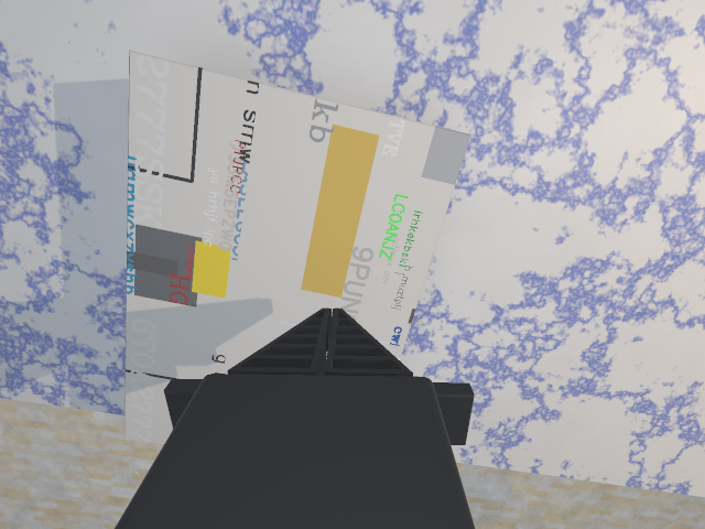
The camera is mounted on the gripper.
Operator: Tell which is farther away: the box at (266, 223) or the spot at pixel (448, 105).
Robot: the spot at pixel (448, 105)
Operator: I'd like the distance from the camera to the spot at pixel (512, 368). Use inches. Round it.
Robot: approximately 11 in
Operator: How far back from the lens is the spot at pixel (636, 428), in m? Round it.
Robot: approximately 0.31 m
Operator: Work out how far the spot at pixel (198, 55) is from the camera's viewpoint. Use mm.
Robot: approximately 211 mm
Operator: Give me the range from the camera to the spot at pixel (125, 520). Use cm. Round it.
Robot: approximately 6 cm
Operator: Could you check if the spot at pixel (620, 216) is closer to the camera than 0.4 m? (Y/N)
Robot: Y
